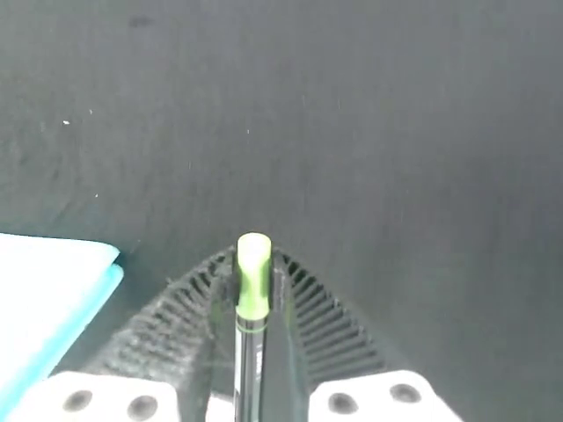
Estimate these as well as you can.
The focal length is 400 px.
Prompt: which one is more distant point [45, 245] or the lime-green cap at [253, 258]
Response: point [45, 245]

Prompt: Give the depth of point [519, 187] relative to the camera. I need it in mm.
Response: ~282mm

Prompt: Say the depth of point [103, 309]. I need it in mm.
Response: ~293mm

